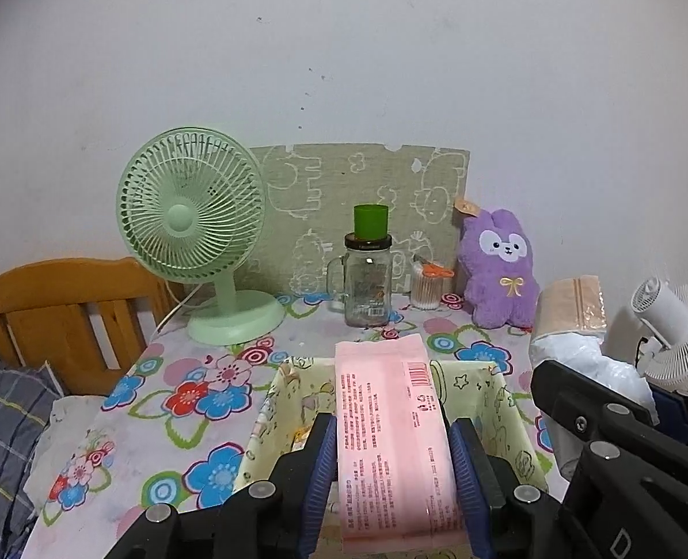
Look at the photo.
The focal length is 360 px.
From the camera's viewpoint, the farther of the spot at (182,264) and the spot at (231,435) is the spot at (182,264).
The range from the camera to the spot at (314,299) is 67 cm.
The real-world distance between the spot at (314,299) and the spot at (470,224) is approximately 32 cm.
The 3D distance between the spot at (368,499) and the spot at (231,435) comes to 30 cm.
